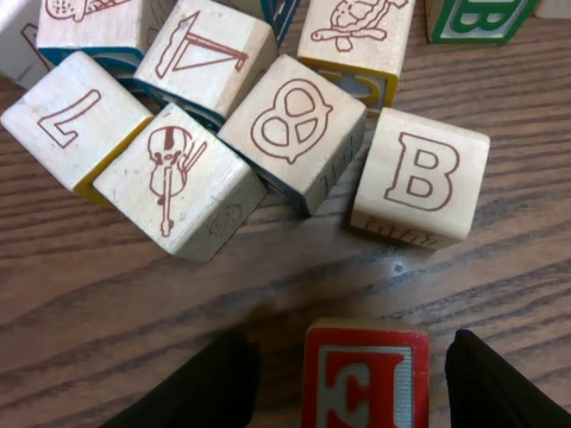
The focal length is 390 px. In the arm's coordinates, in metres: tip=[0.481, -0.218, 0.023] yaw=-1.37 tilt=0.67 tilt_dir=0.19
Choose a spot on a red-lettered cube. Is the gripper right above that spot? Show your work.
Red-lettered cube: pixel (366, 356)
Going straight down, the gripper lands at: (336, 351)
Gap right in the picture ≈ 0.006 m
Gap up in the picture ≈ 0.000 m
Picture right, in the arm's axes = (cos(yaw), sin(yaw)) = (cos(-1.37), sin(-1.37)) = (0.199, -0.980)
Picture up, in the arm's axes = (-sin(yaw), cos(yaw)) = (0.980, 0.199)
Move = gap right · picture right + gap up · picture up = 0.006 · (0.199, -0.980) + 0.000 · (0.980, 0.199) = (0.001, -0.006) m
Goal = tip + move = (0.481, -0.218) + (0.001, -0.006) = (0.482, -0.224) m
Distance to move = √(0.001² + (-0.006)²) = 0.006 m
Lined up (within 0.02 m)? 0.006 < 0.02, so yes
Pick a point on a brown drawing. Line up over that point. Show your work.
Brown drawing: pixel (289, 126)
Going straight down, the gripper lands at: (336, 351)
Gap right in the picture ≈ -0.013 m
Gap up in the picture ≈ 0.058 m
Picture right, in the arm's axes = (cos(yaw), sin(yaw)) = (cos(-1.37), sin(-1.37)) = (0.199, -0.980)
Picture up, in the arm's axes = (-sin(yaw), cos(yaw)) = (0.980, 0.199)
Move = gap right · picture right + gap up · picture up = -0.013 · (0.199, -0.980) + 0.058 · (0.980, 0.199) = (0.054, 0.024) m
Goal = tip + move = (0.481, -0.218) + (0.054, 0.024) = (0.535, -0.194) m
Distance to move = √(0.054² + 0.024²) = 0.059 m
Lined up to begin with (within 0.02 m)? 0.059 ≥ 0.02, so no
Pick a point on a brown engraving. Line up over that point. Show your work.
Brown engraving: pixel (55, 124)
Going straight down, the gripper lands at: (336, 351)
Gap right in the picture ≈ -0.076 m
Gap up in the picture ≈ 0.058 m
Picture right, in the arm's axes = (cos(yaw), sin(yaw)) = (cos(-1.37), sin(-1.37)) = (0.199, -0.980)
Picture up, in the arm's axes = (-sin(yaw), cos(yaw)) = (0.980, 0.199)
Move = gap right · picture right + gap up · picture up = -0.076 · (0.199, -0.980) + 0.058 · (0.980, 0.199) = (0.042, 0.086) m
Goal = tip + move = (0.481, -0.218) + (0.042, 0.086) = (0.523, -0.132) m
Distance to move = √(0.042² + 0.086²) = 0.096 m
Lined up to begin with (within 0.02 m)? 0.096 ≥ 0.02, so no
